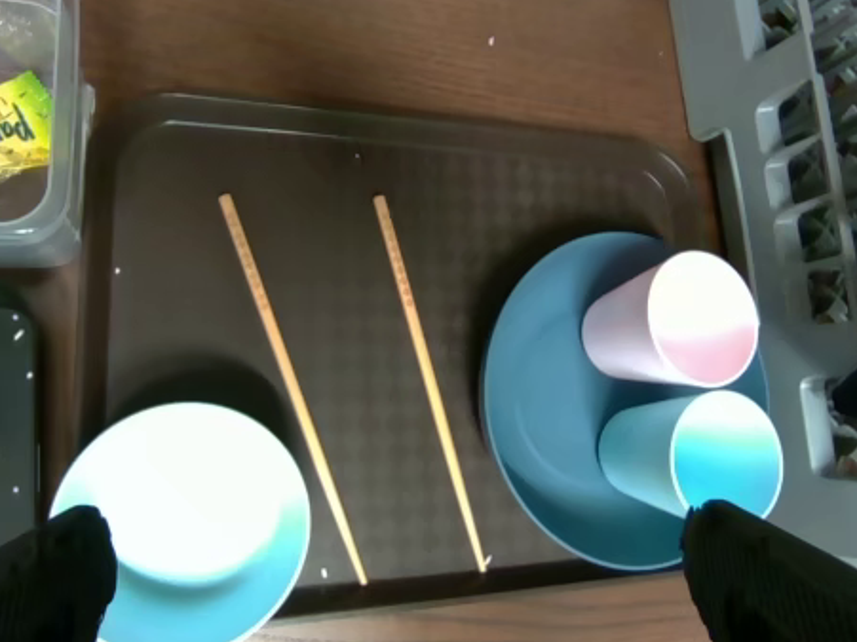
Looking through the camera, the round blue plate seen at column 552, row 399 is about 40 cm away.
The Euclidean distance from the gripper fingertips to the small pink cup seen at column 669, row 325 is 31 cm.
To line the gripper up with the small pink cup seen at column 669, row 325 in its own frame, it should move 16 cm to the right and 9 cm down.
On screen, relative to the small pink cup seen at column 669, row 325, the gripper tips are lower.
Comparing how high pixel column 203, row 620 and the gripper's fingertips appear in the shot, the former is lower.
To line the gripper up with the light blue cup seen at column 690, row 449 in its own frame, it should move 18 cm to the right and 16 cm down.
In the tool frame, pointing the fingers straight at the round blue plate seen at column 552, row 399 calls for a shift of 10 cm to the right and 15 cm down.
